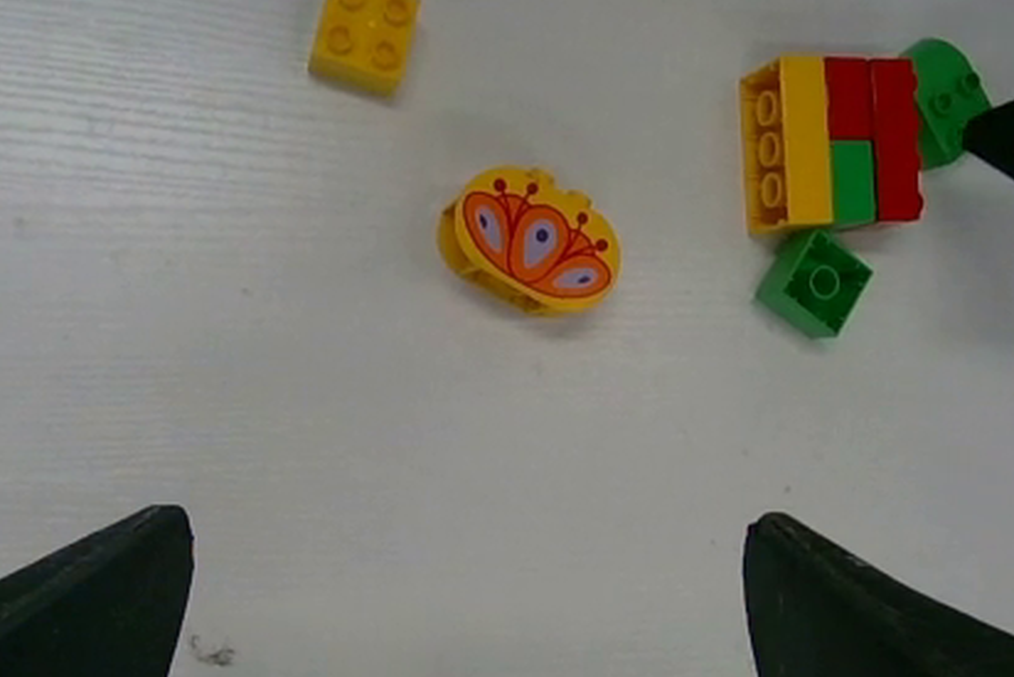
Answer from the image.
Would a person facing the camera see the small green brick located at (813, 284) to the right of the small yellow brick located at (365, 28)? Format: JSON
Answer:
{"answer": "no"}
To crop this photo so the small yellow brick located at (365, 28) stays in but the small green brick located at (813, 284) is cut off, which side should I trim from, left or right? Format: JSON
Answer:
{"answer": "right"}
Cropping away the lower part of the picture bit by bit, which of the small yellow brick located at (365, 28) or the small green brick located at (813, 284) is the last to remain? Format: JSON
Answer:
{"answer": "the small yellow brick"}
